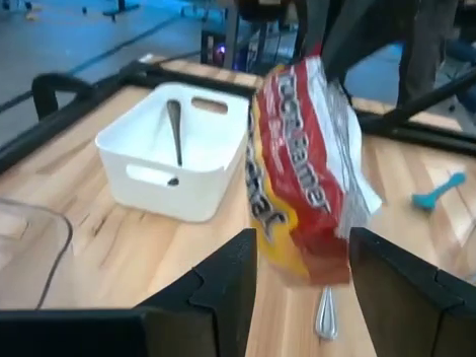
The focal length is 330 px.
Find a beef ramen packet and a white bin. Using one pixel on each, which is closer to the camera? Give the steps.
Beef ramen packet: at (313, 198), depth ~ 12.2 cm
White bin: at (136, 142), depth ~ 42.0 cm
Compare the depths: 12.2 < 42.0
Answer: beef ramen packet
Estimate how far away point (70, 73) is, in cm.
261.2
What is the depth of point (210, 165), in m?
0.473
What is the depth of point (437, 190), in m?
0.521
